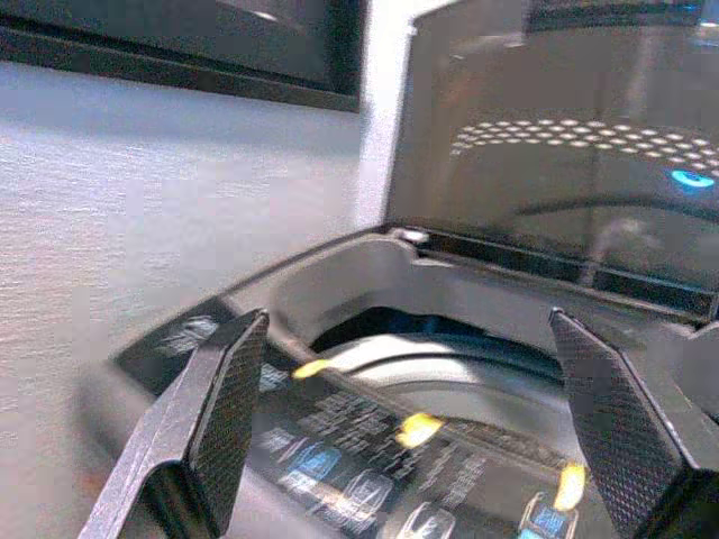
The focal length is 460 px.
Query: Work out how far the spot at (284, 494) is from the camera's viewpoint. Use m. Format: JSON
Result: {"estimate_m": 0.204}
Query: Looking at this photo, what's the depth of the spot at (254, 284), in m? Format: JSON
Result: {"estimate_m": 0.397}
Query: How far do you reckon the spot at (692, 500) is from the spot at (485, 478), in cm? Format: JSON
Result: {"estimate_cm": 14.8}
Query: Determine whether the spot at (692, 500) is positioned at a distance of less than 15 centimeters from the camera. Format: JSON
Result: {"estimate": true}
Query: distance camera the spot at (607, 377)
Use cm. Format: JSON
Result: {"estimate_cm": 8.7}
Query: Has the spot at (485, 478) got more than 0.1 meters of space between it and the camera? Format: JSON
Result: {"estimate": true}
